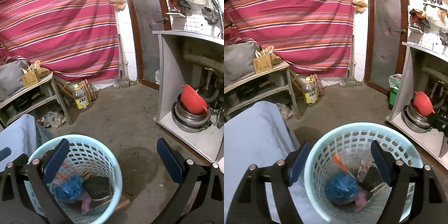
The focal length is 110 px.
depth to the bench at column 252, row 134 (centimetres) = 25.0
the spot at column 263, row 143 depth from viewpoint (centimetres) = 23.1
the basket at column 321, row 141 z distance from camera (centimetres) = 21.9
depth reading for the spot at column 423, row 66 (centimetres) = 48.9
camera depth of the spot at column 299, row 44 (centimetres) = 98.6
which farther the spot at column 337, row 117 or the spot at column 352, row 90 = spot at column 352, row 90
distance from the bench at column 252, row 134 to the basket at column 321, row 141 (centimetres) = 23.1
